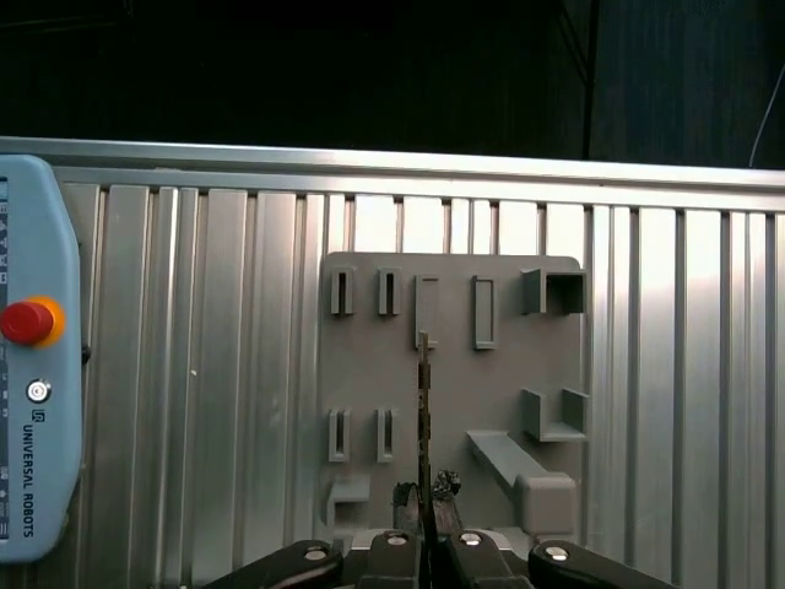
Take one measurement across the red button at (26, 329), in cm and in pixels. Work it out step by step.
True span ~ 2.9 cm
Endpoints: (26, 302), (26, 345)
Span in pixels = 345 - 302 = 43 px
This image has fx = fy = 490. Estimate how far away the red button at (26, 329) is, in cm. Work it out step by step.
Depth = focal length * true span / span in pixels = 490 * 2.9 / 43 = 33.0 cm
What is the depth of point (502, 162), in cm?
40.1
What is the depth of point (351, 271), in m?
0.37
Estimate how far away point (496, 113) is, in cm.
119.7
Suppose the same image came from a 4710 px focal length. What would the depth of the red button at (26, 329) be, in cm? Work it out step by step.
Depth = focal length * true span / span in pixels = 4710 * 2.9 / 43 = 317.7 cm
